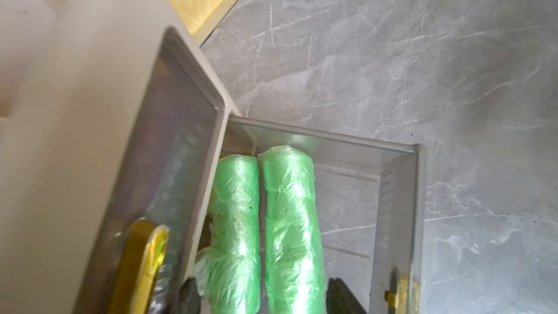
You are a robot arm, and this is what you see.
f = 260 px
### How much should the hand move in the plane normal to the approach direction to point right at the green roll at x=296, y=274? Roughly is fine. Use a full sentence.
The in-plane displacement from the gripper axis to the green roll at x=296, y=274 amounts to 2 centimetres to the right and 5 centimetres down.

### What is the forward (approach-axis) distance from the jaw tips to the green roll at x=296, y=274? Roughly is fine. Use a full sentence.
In the pointing direction, the distance still to close between the jaws and the green roll at x=296, y=274 is 5 centimetres.

